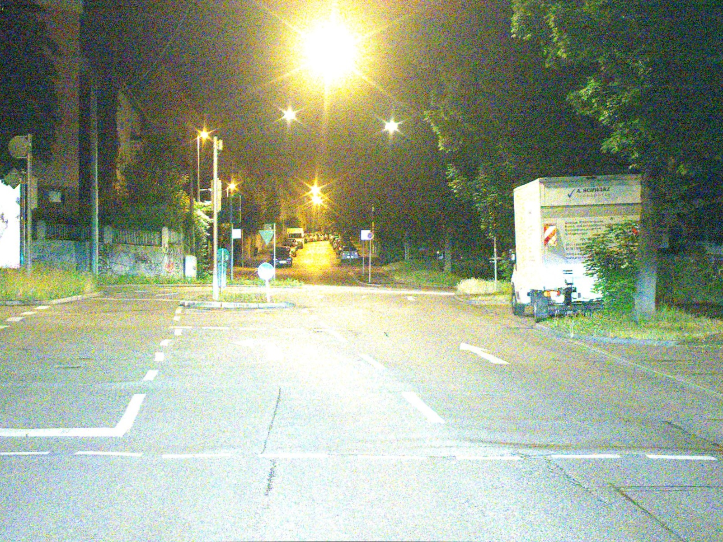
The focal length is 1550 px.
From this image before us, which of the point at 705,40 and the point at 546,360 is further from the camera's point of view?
the point at 705,40

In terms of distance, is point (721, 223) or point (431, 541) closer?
point (431, 541)

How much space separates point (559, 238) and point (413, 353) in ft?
29.5

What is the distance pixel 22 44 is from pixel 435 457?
41.4 metres

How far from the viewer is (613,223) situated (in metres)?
31.6

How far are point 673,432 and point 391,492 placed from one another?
4516 mm

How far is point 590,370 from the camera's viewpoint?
2048 cm

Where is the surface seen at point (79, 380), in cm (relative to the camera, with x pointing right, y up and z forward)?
(-327, -126, 1790)

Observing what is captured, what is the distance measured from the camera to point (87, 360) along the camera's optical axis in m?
20.8

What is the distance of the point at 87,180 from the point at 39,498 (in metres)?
64.6

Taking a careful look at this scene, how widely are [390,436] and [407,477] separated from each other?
7.38ft

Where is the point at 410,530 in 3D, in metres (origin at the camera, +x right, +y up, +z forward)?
(0.27, -1.42, 8.53)

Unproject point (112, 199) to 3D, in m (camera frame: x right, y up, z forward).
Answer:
(-11.07, 3.16, 68.72)

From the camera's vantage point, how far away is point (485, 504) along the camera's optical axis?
9.48 m

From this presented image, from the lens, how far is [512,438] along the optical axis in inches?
503

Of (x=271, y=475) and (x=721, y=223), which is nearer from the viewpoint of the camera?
(x=271, y=475)

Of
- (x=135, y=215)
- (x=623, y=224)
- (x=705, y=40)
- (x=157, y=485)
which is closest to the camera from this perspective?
(x=157, y=485)

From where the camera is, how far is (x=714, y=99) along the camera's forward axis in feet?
85.7

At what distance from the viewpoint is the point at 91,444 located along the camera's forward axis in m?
12.1

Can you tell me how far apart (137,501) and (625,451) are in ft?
14.0

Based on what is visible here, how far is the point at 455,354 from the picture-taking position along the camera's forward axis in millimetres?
23090

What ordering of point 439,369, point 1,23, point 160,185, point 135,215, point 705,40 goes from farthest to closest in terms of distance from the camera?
point 160,185
point 135,215
point 1,23
point 705,40
point 439,369

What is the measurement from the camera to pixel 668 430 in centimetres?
1376
